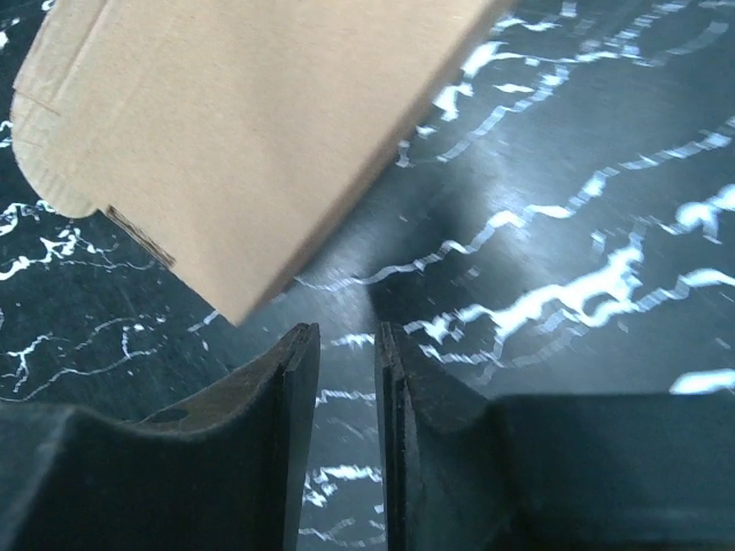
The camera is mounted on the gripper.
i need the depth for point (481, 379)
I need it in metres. 0.197 m
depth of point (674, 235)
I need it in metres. 0.173 m
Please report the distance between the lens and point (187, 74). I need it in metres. 0.141 m
